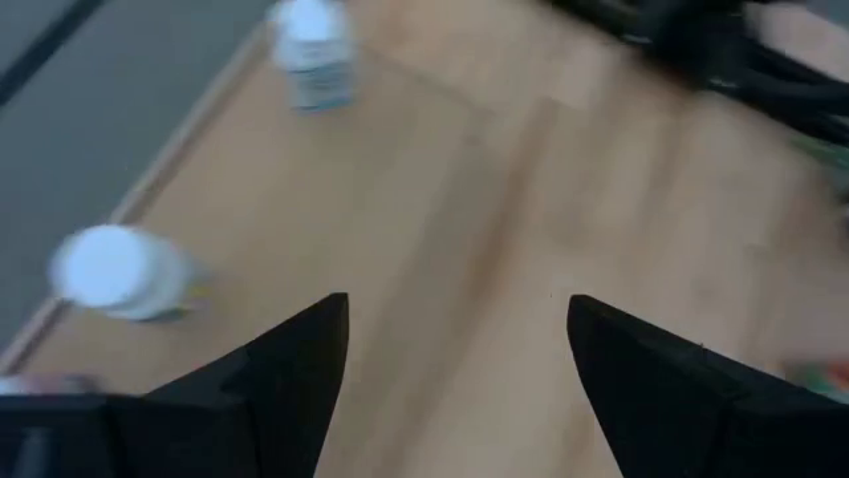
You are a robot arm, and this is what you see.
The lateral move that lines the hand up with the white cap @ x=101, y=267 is 7 in to the left.
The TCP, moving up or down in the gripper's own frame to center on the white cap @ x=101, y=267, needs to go 1 in down.
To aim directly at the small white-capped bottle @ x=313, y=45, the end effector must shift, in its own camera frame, up.
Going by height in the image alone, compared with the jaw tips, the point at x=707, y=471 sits lower.
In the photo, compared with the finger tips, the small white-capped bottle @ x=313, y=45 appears higher.
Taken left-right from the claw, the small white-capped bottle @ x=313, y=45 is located 3 in to the left.
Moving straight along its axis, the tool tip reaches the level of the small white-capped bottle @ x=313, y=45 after 9 in.
